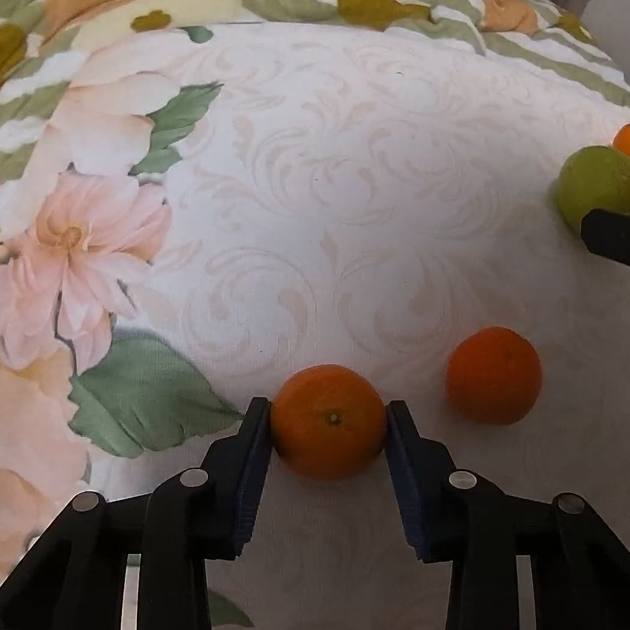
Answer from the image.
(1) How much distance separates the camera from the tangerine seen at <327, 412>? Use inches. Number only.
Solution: 4.0
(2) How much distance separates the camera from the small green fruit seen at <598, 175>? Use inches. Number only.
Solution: 5.3
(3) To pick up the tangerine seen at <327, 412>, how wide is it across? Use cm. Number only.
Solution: 3.4
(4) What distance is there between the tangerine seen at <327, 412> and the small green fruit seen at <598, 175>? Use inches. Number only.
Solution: 6.4
